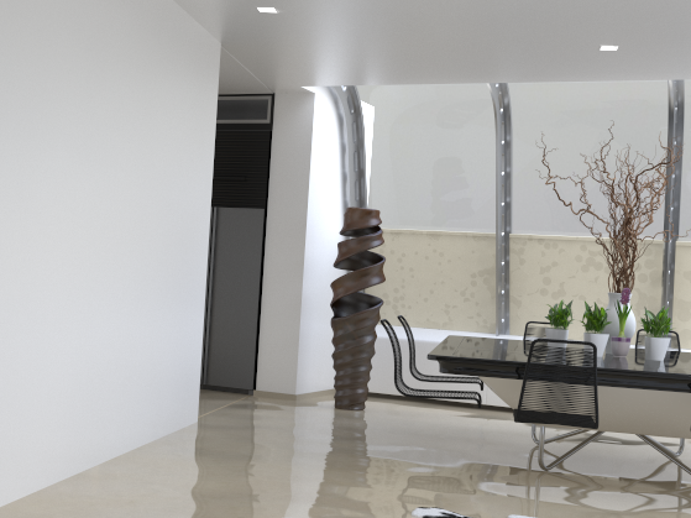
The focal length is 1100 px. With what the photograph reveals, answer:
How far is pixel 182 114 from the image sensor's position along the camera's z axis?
7.51 meters

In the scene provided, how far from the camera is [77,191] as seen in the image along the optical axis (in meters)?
5.70

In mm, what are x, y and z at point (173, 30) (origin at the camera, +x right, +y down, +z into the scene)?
(-1127, -1494, 7210)

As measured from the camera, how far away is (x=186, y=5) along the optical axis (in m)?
7.29

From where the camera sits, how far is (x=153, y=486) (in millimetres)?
5705

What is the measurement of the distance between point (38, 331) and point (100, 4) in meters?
1.83

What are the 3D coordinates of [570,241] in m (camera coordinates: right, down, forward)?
(2.14, -0.16, 10.61)

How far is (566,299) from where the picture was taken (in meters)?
10.8

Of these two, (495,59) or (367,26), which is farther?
(495,59)

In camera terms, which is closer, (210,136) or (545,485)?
(545,485)

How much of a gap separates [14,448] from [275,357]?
17.8 feet

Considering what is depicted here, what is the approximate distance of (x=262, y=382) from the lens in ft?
34.3

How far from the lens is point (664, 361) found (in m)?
7.32

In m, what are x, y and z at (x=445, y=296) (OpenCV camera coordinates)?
(1.02, 0.38, 11.24)

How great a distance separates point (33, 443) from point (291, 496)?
1361 millimetres

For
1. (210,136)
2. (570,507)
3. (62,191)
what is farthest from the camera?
(210,136)

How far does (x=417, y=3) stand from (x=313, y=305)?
426 cm

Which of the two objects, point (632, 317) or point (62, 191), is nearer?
point (62, 191)

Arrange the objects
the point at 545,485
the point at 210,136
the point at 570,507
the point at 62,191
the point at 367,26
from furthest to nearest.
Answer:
the point at 210,136, the point at 367,26, the point at 545,485, the point at 570,507, the point at 62,191

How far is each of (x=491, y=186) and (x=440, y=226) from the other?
674 mm

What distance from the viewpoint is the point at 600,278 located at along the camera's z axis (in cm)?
1060

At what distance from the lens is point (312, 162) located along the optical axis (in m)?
10.4

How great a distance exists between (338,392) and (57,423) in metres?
4.55
